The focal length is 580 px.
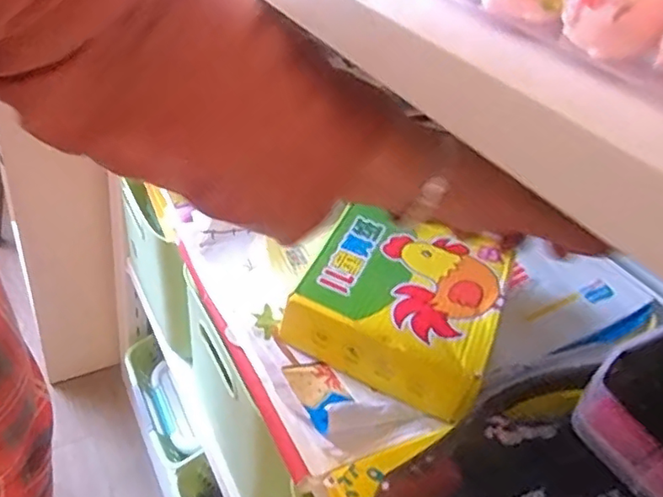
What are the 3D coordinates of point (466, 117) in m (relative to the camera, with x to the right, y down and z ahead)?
(0.042, -0.044, 0.203)

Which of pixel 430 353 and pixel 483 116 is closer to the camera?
pixel 483 116

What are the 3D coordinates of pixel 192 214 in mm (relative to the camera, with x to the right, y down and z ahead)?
(-122, -29, 488)

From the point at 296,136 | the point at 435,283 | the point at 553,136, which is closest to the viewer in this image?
the point at 553,136

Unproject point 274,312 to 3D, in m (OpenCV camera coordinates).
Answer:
(-0.047, 0.050, 0.454)

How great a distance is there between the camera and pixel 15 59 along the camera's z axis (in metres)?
0.219

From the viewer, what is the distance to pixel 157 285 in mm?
631

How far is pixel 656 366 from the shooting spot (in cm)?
47.3

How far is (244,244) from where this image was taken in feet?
1.607

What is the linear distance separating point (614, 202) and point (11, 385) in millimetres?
537

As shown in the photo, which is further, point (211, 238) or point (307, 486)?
point (211, 238)

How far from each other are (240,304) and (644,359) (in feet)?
0.941

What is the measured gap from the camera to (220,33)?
26.5 cm

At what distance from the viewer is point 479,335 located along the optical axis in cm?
41.4

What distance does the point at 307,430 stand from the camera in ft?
1.238

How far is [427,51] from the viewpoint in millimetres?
211

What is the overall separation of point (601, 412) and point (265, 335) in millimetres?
201

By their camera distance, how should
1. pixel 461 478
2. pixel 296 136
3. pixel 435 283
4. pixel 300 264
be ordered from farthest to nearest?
1. pixel 300 264
2. pixel 435 283
3. pixel 461 478
4. pixel 296 136

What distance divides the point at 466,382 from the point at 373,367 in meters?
0.057

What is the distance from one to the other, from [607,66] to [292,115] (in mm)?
134

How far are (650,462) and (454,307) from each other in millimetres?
131

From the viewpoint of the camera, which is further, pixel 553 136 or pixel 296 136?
pixel 296 136

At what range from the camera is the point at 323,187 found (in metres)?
0.312
